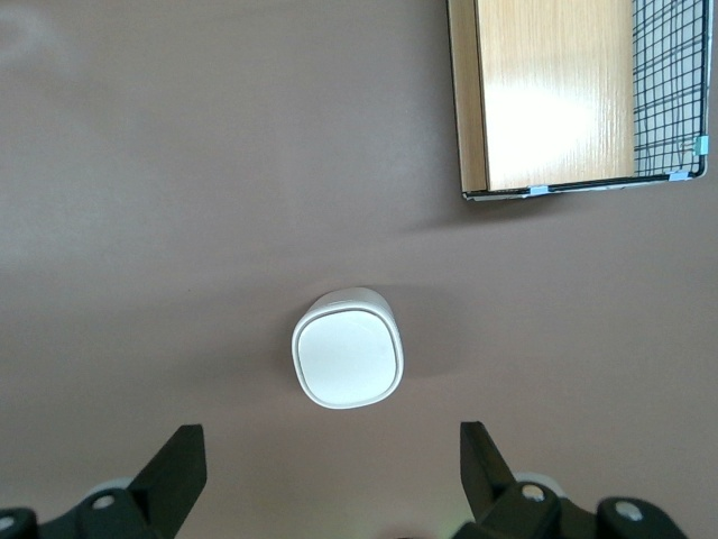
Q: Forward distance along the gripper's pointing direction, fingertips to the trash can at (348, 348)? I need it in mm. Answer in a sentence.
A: In the pointing direction, the distance still to close between the jaws and the trash can at (348, 348) is 364 mm.
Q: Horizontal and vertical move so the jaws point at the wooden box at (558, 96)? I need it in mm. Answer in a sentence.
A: To center the wooden box at (558, 96) on the tool axis, the gripper moves 214 mm to the right and 198 mm up.
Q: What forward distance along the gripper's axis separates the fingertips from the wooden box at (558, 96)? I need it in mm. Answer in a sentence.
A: Along where the gripper points, the separation between its tips and the wooden box at (558, 96) is 330 mm.
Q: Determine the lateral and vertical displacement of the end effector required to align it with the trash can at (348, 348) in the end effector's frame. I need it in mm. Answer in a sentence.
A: It's 11 mm to the left and 89 mm down in the gripper's frame.
